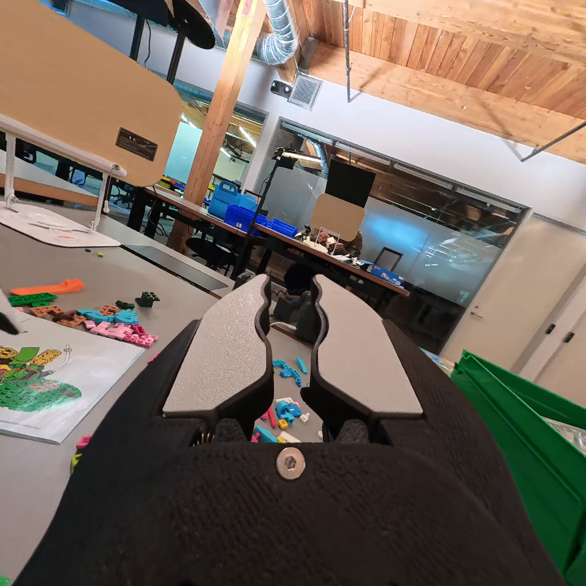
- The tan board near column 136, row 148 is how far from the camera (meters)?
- approximately 0.52 m
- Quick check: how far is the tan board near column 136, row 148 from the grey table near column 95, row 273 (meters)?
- approximately 0.29 m
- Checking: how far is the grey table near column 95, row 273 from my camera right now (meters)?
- approximately 0.41 m
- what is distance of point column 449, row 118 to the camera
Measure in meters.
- approximately 3.20 m
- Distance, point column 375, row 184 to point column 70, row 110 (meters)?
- approximately 3.86 m
